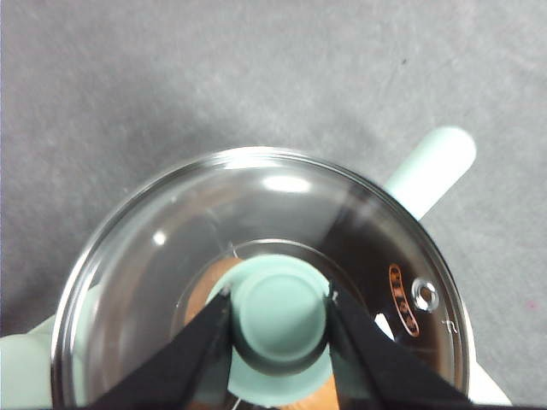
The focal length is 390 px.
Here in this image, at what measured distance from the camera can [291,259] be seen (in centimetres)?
11.6

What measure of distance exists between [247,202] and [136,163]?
190mm

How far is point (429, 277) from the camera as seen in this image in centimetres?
16.0

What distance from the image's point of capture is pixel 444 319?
157mm

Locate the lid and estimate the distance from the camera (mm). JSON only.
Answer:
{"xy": [257, 273], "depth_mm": 110}

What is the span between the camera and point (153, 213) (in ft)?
0.536

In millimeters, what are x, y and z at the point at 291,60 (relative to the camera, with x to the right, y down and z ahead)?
(12, -145, 389)

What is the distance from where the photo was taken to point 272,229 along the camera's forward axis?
0.187m

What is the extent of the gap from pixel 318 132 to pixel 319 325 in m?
0.277

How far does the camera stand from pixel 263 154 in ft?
0.563

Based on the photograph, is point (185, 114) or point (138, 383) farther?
point (185, 114)

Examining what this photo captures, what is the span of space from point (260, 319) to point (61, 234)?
25.7 centimetres

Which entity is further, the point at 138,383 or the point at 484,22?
the point at 484,22

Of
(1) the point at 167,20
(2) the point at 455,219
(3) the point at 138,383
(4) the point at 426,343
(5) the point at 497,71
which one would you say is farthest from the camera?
(5) the point at 497,71

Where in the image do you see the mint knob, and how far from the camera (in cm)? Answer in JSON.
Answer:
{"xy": [280, 313], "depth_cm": 10.5}

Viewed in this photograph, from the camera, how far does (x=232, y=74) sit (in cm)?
37.4

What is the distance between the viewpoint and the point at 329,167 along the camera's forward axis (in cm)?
17.5

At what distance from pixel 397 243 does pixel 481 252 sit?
212 mm

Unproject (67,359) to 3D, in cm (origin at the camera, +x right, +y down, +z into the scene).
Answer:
(-7.6, 5.5, 13.9)
